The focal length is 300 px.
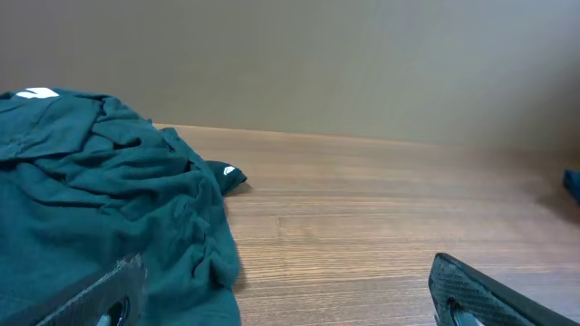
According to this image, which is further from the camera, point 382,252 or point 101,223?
point 382,252

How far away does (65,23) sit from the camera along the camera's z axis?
479 mm

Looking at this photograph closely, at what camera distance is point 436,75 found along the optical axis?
2.047ft

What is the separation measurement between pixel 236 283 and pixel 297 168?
25.4 cm

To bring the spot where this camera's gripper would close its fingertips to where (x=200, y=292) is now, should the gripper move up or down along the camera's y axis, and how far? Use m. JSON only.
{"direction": "down", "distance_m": 0.080}

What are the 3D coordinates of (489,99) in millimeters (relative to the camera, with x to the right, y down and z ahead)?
(461, -150, 674)

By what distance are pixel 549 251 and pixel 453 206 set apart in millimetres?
132

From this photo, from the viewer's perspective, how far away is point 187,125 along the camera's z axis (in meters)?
0.60

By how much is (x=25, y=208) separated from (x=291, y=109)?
1.483 ft

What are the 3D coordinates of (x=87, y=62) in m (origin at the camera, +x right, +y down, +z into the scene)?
(-0.358, -0.180, 0.513)

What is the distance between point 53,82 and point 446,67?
0.77 metres

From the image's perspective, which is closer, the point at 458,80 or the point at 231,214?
the point at 231,214

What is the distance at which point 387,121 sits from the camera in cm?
66.5

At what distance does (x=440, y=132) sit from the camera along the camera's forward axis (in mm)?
704

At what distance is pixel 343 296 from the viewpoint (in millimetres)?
298

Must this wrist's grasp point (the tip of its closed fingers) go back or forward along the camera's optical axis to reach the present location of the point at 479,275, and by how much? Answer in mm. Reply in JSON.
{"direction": "back", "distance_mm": 20}

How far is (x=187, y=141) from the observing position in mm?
538

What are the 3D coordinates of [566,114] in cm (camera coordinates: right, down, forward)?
(69.5, -12.4, 73.1)

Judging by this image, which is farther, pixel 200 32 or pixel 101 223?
pixel 200 32

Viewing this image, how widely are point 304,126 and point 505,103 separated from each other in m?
0.48

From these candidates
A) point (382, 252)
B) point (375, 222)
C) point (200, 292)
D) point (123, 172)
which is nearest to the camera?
point (200, 292)

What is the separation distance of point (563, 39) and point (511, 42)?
12.2cm

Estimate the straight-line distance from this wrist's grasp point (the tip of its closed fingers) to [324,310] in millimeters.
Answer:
218

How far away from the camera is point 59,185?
0.29m

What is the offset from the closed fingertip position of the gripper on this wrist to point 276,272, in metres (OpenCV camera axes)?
(-0.014, 0.082, 0.218)

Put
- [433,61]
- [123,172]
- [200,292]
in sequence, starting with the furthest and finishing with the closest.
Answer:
[433,61]
[123,172]
[200,292]

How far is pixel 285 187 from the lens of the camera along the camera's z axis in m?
0.46
